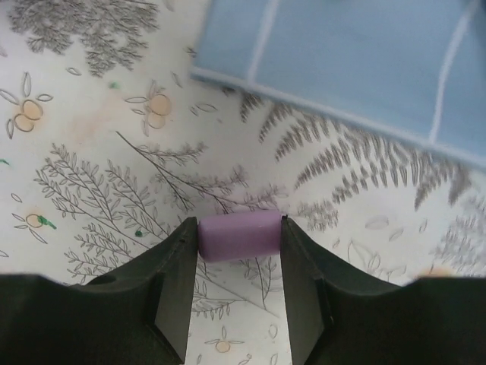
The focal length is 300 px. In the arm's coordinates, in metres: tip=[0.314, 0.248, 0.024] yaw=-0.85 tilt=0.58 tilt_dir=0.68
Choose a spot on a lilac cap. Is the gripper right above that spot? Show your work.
Lilac cap: at (235, 236)
Spot straight below the gripper: (240, 224)
Error right in the picture ≈ -0.002 m
Error up in the picture ≈ -0.002 m
Picture right, in the arm's axes = (cos(yaw), sin(yaw)) = (cos(-0.85), sin(-0.85)) = (0.660, -0.751)
Picture up, in the arm's axes = (-sin(yaw), cos(yaw)) = (0.751, 0.660)
Move = error right × picture right + error up × picture up = -0.002 × (0.660, -0.751) + (-0.002) × (0.751, 0.660) = (-0.003, 0.000) m
Goal = tip + move = (0.314, 0.248) + (-0.003, 0.000) = (0.311, 0.248) m
Distance to move = √((-0.003)² + 0.000²) = 0.003 m
Lined up (within 0.02 m)? 0.003 < 0.02, so yes
